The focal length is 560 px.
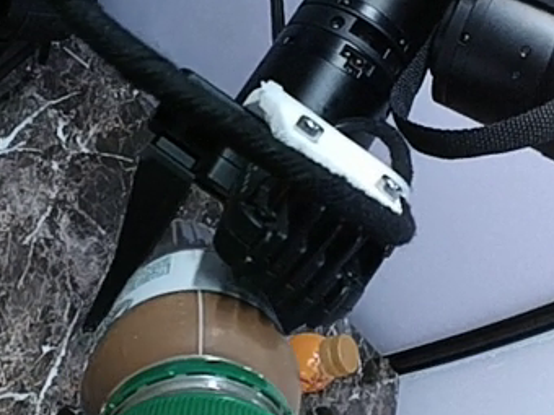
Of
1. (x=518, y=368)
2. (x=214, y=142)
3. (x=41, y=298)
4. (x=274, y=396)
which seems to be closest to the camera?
(x=274, y=396)

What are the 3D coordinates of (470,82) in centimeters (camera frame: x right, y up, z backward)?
(7.2, 4.5, -19.6)

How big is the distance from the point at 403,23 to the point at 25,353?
0.346 m

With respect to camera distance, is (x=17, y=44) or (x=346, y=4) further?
(x=17, y=44)

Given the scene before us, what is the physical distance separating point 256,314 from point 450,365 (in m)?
0.821

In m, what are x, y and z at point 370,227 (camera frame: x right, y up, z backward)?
(0.019, -0.004, -0.115)

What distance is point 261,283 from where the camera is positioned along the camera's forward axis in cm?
12.0

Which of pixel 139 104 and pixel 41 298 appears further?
pixel 139 104

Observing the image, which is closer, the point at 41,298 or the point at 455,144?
the point at 455,144

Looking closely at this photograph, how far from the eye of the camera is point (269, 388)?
0.329 feet

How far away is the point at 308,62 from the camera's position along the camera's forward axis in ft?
0.658

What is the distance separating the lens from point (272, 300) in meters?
0.121

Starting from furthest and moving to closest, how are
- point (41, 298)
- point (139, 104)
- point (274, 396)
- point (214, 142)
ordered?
point (139, 104)
point (41, 298)
point (214, 142)
point (274, 396)

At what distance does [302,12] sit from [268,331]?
0.141 m

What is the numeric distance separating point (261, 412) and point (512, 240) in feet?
2.278

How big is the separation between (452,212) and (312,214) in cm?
61.6

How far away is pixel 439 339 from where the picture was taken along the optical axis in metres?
0.863

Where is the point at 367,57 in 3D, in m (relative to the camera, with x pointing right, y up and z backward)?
(0.035, 0.055, -0.203)

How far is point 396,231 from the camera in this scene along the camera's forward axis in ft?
0.396

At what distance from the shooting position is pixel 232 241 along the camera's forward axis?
0.116m

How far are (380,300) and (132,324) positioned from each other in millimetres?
740

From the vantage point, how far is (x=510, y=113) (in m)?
0.193

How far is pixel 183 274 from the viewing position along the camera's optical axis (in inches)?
4.81
